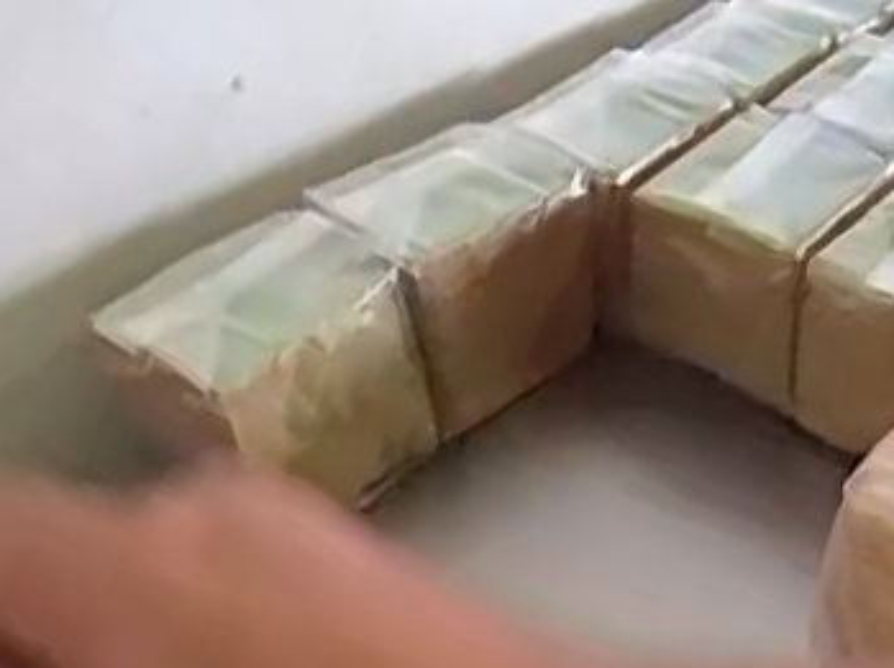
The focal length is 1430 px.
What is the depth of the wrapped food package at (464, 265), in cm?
82.2
